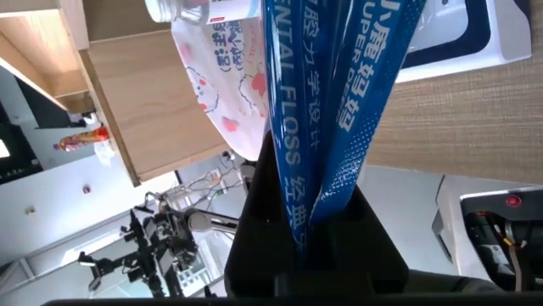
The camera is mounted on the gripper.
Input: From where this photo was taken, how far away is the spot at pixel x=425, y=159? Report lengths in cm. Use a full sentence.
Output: The camera is separated from the spot at pixel x=425, y=159 by 29.2 centimetres.
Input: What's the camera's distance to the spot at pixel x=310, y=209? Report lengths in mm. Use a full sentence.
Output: In this image, the depth of the spot at pixel x=310, y=209 is roughly 80 millimetres.
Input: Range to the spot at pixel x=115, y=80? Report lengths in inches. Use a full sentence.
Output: The spot at pixel x=115, y=80 sits 24.6 inches from the camera.
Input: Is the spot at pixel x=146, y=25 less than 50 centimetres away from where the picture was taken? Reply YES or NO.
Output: NO
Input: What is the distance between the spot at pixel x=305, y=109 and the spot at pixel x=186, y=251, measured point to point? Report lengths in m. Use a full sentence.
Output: The direct distance between the spot at pixel x=305, y=109 and the spot at pixel x=186, y=251 works out to 1.619 metres.
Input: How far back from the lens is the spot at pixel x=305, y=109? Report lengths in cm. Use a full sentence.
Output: Along the camera's viewing axis, the spot at pixel x=305, y=109 is 7.2 centimetres out.
